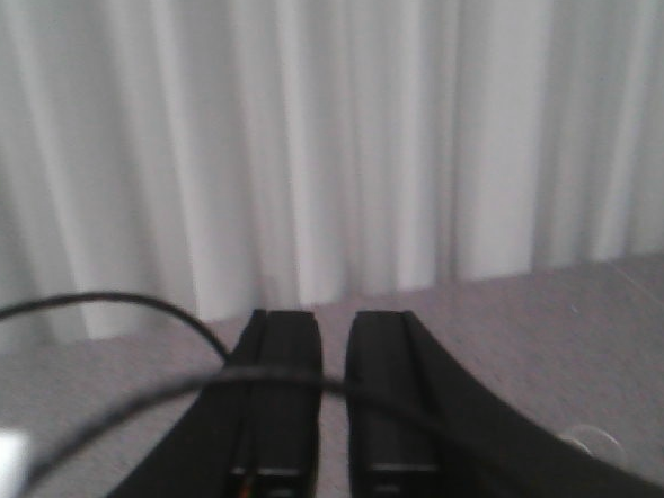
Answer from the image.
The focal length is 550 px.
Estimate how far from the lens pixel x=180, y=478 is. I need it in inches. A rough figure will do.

3

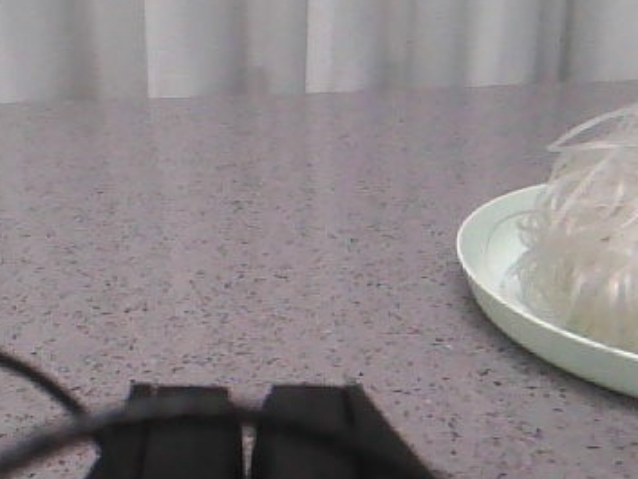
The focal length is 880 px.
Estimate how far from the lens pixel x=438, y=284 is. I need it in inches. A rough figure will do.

15

